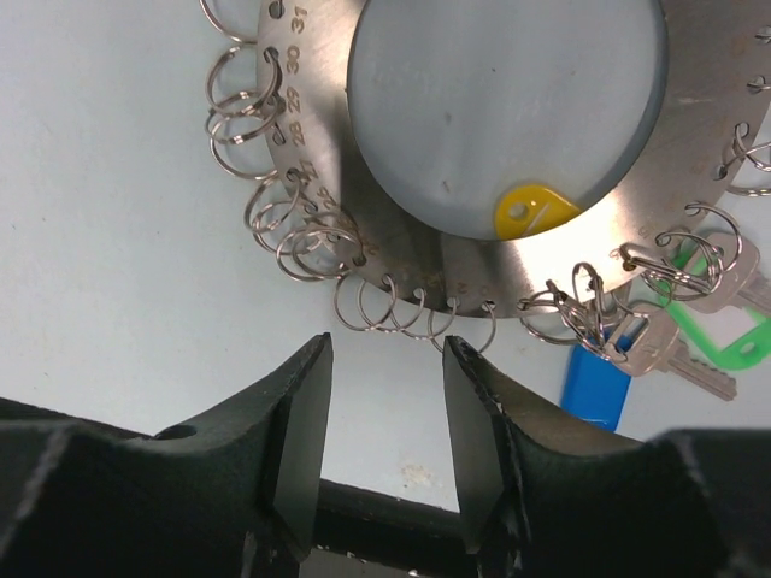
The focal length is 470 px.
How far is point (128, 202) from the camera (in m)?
0.163
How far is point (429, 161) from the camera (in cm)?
14.6
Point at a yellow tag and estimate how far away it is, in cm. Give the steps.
Position in the image: (531, 210)
Edges: (495, 220), (566, 200)
Size in the image = sqrt((566 - 495)**2 + (220 - 200)**2) = 74 px
Real size ~ 2.2 cm
Distance = focal length * real size / size in the image = 470 * 2.2 / 74 = 14.0 cm
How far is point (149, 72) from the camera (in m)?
0.144
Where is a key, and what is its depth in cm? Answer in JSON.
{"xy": [657, 349], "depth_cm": 16.5}
